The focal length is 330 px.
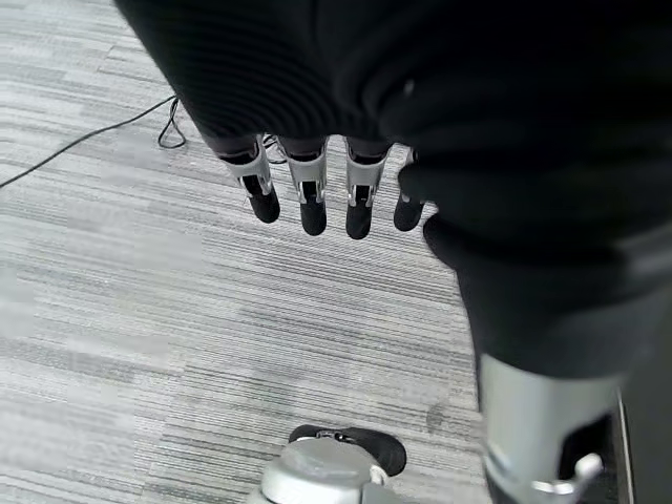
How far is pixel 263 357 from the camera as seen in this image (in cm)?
54.9

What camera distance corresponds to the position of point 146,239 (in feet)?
2.095

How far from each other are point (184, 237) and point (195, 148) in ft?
0.759

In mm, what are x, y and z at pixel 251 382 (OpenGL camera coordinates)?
(-147, -177, -534)

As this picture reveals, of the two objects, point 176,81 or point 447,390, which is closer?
point 176,81

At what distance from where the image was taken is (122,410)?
52.2 centimetres

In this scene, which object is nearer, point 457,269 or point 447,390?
point 457,269

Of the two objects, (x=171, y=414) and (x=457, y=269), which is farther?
(x=171, y=414)

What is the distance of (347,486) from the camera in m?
0.233

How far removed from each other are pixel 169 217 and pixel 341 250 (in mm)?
349

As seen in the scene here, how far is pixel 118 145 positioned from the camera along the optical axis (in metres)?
0.733

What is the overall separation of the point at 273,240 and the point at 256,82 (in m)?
0.586

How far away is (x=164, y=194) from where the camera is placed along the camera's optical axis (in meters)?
0.680

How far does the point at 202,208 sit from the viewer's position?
66.7 cm

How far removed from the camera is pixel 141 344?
55.9 cm

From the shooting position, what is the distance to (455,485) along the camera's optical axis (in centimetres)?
50.9

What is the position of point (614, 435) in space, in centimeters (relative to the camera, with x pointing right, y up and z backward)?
(29.1, -17.2, -35.1)

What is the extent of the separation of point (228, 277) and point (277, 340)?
0.153 m

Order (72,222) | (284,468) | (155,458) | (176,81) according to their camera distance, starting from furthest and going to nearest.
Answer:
(72,222) → (155,458) → (284,468) → (176,81)

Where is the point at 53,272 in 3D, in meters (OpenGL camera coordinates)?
(-0.536, 0.003, -0.611)

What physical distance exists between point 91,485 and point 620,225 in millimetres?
678

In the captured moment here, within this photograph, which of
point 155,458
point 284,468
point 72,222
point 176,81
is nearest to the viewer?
point 176,81

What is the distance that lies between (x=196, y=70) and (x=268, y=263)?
1.855 ft
